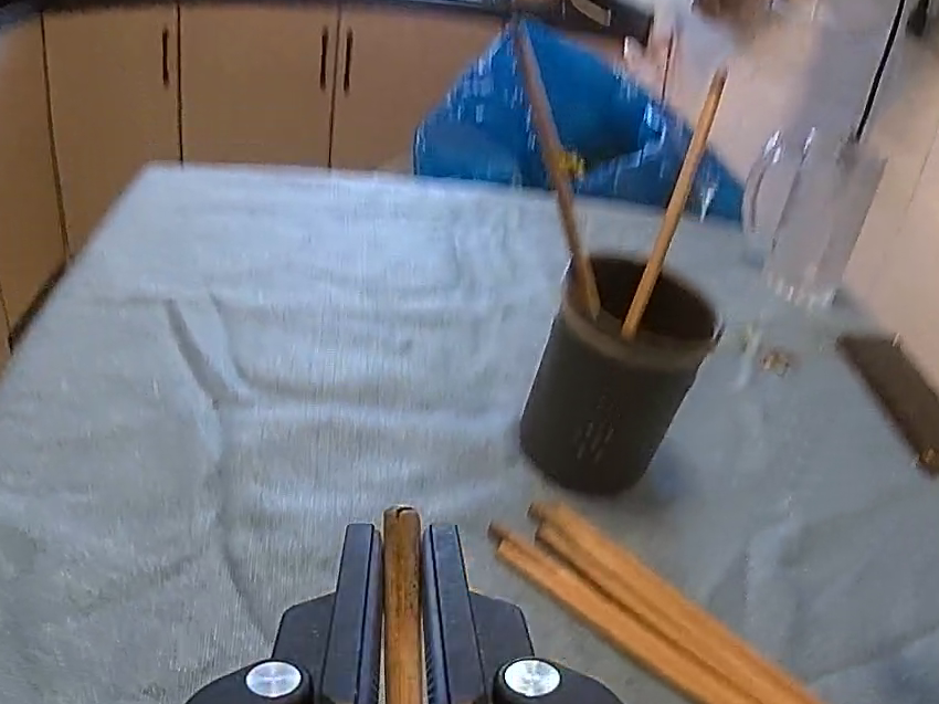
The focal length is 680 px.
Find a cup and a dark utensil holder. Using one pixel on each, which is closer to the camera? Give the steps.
Cup: at (814, 232), depth: about 52.9 cm
Dark utensil holder: at (605, 397), depth: about 30.2 cm
Comparison: 30.2 < 52.9
Closer: dark utensil holder
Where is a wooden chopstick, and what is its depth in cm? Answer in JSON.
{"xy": [710, 108], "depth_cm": 31.8}
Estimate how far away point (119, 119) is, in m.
1.479
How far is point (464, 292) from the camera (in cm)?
48.3
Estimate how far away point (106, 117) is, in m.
1.471
